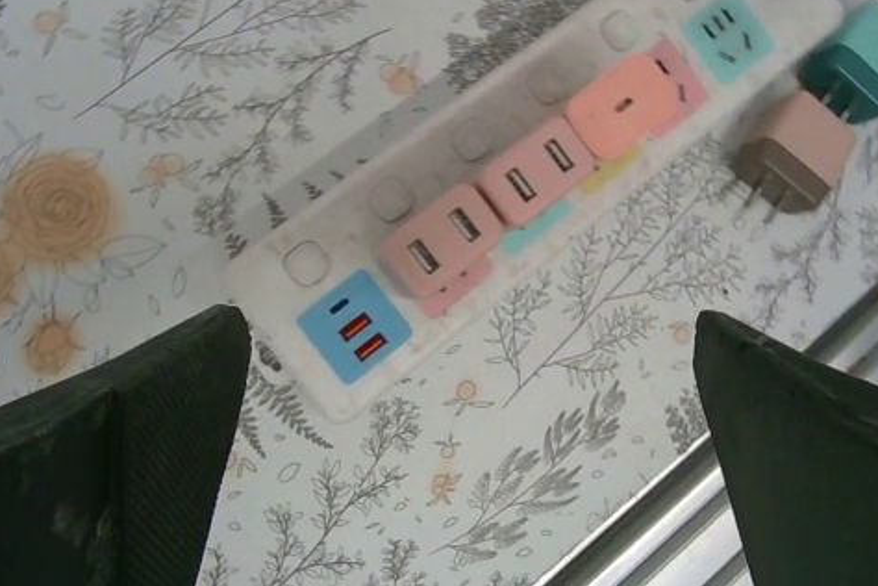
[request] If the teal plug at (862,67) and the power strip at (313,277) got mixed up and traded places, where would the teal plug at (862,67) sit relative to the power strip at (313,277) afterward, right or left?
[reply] Left
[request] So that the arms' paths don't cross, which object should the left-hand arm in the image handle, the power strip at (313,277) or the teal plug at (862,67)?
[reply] The power strip
